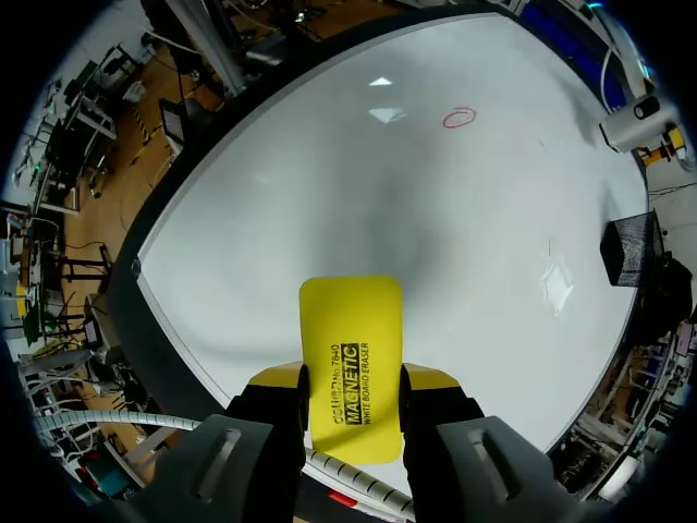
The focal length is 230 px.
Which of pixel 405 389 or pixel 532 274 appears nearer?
pixel 405 389

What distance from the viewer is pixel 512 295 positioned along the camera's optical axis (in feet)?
0.559

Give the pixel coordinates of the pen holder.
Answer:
[631,248]

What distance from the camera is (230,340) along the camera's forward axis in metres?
0.176

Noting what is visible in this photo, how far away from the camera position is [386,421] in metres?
0.087

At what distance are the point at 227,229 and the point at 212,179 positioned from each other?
0.058 metres

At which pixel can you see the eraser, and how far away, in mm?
(351, 372), 91 mm

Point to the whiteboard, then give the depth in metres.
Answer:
(359, 185), 0.178 metres

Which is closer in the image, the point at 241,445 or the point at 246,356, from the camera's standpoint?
the point at 241,445

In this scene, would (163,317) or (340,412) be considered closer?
(340,412)

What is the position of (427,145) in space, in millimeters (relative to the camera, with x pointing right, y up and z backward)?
(65, 108, -177)

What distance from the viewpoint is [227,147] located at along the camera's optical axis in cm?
18.3

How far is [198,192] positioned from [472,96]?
0.309m

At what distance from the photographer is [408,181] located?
0.579 feet

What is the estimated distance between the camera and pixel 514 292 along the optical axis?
170 millimetres

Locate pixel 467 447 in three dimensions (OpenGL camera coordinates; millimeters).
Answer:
(30, -48, -41)

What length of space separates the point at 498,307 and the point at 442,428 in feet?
0.511

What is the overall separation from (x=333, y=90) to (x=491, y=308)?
0.255 meters

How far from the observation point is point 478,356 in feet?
0.555

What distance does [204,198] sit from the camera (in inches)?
7.17
